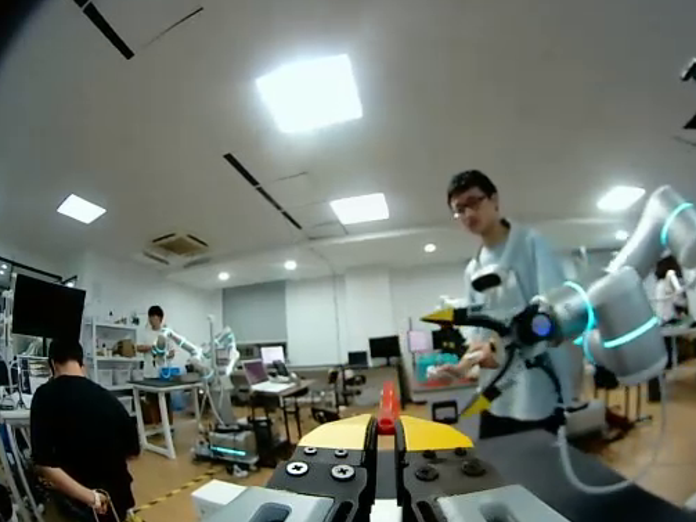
Input: how far is it the spot at 545,194 to the spot at 471,387
Measure in m. No need to be exact. Digits only.
Output: 2.8
Input: Where along the depth axis is the spot at 461,67, counting from the camera, in m? No need to be exact. Digits only.
Output: 1.5
Input: is the spot at 144,243 behind the spot at 545,194 depth-wise
Answer yes or no.
Output: yes
Input: What depth does the camera see the spot at 202,108 at, in m? No need to be exact. Digits only.
Output: 1.7
Input: What distance separates the spot at 205,359 from the camera, in m? No need to be exact. Digits only.
Output: 2.9
Input: So how far away from us is the spot at 176,99 in this picture, in m? No need to be exact. Digits only.
Output: 1.5
